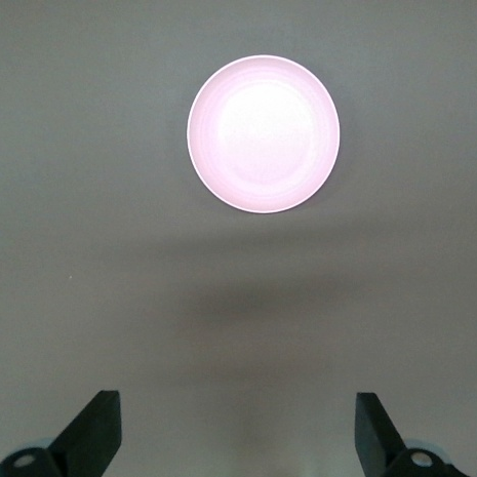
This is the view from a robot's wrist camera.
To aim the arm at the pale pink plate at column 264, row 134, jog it 0 in to the right and 7 in up.
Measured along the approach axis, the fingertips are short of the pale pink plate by 15 in.
